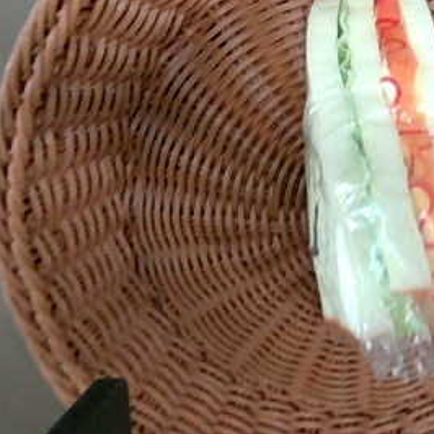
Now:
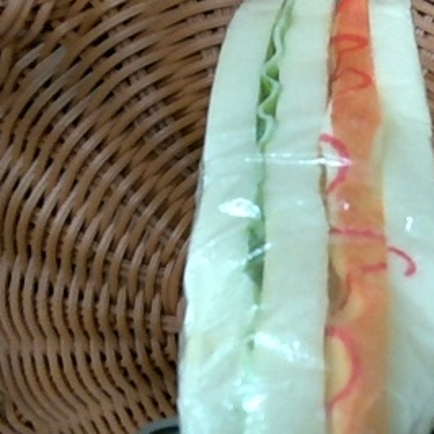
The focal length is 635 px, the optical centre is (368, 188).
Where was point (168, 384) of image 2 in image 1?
[275, 269]
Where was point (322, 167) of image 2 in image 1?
[385, 96]
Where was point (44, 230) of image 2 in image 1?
[186, 169]
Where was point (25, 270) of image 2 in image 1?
[173, 198]
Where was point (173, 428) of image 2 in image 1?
on the gripper
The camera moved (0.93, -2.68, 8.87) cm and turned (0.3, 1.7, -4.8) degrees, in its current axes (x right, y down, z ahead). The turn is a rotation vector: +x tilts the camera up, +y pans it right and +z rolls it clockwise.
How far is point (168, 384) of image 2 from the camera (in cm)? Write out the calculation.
In image 1: (275, 269)
Lens distortion: small
Corrected for the turn = (275, 269) rotated by (-0.3, -1.7, 4.8) degrees = (249, 264)
Parallax in y = 264 - 384 = -120 px
Pixels from centre = 264 - 188 = 76 px
Depth = (focal length × move down - pixels from centre × move ahead) / parallax = (635 × (-2.68) - 76 × 8.87) / (-120) = (-1701.8 - 674.12) / (-120) = -2375.92 / (-120) = 19.8 cm
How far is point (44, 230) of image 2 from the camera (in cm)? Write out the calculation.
In image 1: (186, 169)
Lens distortion: small
Corrected for the turn = (186, 169) rotated by (-0.3, -1.7, 4.8) degrees = (168, 156)
Parallax in x = 168 - 44 = 124 px
Pixels from centre = 168 - 368 = -200 px
Depth = (focal length × move right - pixels from centre × move ahead) / parallax = (635 × 0.93 - (-200) × 8.87) / 124 = (590.55 - (-1774)) / 124 = 2364.55 / 124 = 19.1 cm
